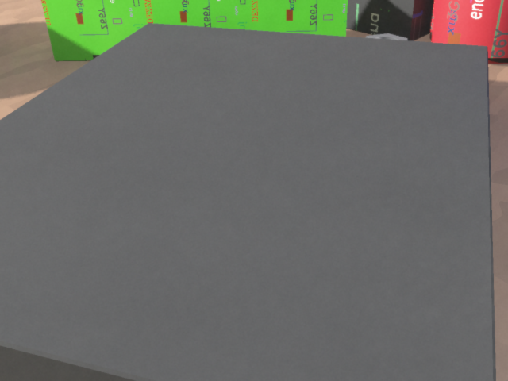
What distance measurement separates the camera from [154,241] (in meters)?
0.18

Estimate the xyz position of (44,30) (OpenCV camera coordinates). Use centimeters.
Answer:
(-16.1, -12.3, 45.1)

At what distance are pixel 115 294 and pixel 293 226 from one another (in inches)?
2.25

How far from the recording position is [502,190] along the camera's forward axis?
24.2 centimetres

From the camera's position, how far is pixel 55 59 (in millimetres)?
390

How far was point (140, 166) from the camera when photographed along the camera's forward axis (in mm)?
216

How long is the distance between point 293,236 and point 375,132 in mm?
76

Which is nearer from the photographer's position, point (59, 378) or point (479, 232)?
point (59, 378)

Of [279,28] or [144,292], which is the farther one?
[279,28]

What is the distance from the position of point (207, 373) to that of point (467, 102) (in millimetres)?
176

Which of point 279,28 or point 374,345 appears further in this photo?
point 279,28

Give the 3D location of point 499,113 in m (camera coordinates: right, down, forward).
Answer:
(0.128, -0.040, 0.304)

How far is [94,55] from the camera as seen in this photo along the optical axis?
15.25 inches

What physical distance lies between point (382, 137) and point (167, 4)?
0.20 meters

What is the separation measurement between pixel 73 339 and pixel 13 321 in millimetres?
18

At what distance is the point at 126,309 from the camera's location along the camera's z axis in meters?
0.15

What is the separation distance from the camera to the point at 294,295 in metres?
0.15

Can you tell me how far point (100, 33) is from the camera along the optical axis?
1.243 ft

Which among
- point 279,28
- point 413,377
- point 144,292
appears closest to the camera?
point 413,377

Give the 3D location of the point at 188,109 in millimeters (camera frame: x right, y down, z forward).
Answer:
(-29, -36, 257)

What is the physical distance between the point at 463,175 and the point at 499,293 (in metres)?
0.04

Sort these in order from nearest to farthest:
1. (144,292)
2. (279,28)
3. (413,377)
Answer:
(413,377), (144,292), (279,28)

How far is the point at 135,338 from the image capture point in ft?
0.47
